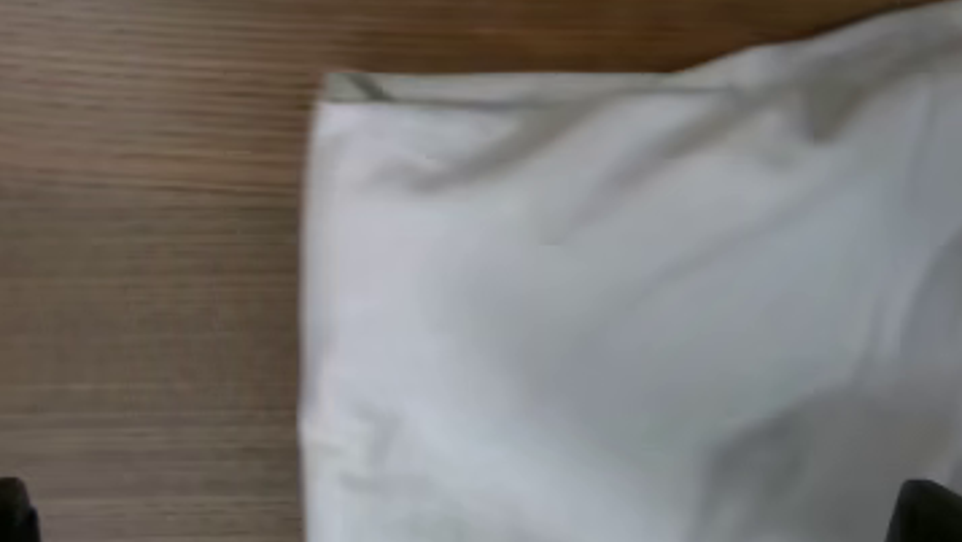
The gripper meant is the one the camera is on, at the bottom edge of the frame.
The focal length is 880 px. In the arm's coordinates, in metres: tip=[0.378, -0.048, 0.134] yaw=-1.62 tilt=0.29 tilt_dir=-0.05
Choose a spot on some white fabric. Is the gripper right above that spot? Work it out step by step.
White fabric: at (796, 276)
Going straight down, the gripper lands at: (466, 249)
Gap right in the image: about 0.090 m
Gap up in the image: about -0.007 m
Image right, in the arm's axes = (cos(yaw), sin(yaw)) = (cos(-1.62), sin(-1.62)) = (-0.049, -0.999)
Image up, in the arm's axes = (-sin(yaw), cos(yaw)) = (0.999, -0.049)
Move = gap right * image right + gap up * image up = 0.090 * (-0.049, -0.999) + (-0.007) * (0.999, -0.049) = (-0.011, -0.090) m
Target = tip + move = (0.378, -0.048) + (-0.011, -0.090) = (0.367, -0.138) m
Distance to move = sqrt((-0.011)^2 + (-0.090)^2) = 0.091 m
Lined up (within 0.02 m)? 0.091 >= 0.02, so no
